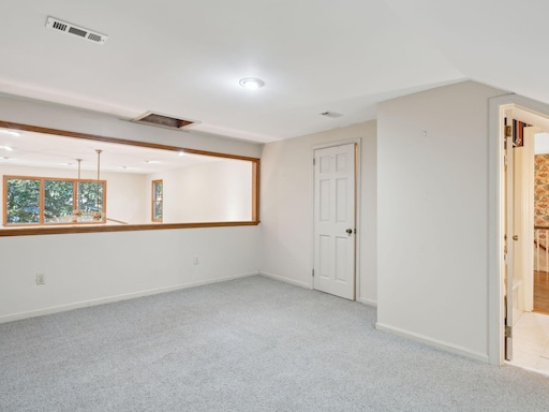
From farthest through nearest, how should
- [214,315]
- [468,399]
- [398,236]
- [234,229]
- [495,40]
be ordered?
[234,229] → [214,315] → [398,236] → [468,399] → [495,40]

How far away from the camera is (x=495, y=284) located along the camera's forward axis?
2.45 m

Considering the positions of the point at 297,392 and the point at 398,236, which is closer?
the point at 297,392

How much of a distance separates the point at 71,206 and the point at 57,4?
29.0 ft

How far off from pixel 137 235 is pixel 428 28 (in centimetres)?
403

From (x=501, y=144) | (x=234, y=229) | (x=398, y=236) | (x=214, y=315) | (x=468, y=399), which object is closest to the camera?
(x=468, y=399)

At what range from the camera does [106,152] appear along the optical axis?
6.59m

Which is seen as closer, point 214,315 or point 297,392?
point 297,392

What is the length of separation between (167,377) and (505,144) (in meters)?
3.29

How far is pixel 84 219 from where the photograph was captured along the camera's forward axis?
8147mm

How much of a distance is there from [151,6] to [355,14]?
1089 mm

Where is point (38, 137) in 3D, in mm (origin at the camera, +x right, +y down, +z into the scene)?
(-3659, -1060, 5140)

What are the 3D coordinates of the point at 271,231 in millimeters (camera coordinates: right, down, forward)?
(-36, 421, 5412)

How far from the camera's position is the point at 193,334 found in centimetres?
311

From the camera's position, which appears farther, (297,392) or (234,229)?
(234,229)

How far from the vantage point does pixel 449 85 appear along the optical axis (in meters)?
2.67

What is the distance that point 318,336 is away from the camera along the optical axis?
9.97 ft

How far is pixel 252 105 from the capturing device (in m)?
3.42

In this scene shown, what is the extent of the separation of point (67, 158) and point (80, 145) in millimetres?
2063

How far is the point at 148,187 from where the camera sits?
34.5 feet

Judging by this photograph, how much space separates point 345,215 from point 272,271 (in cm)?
177

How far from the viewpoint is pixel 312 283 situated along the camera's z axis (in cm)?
470

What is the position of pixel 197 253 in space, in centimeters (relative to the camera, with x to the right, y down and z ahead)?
(-115, 72, 494)
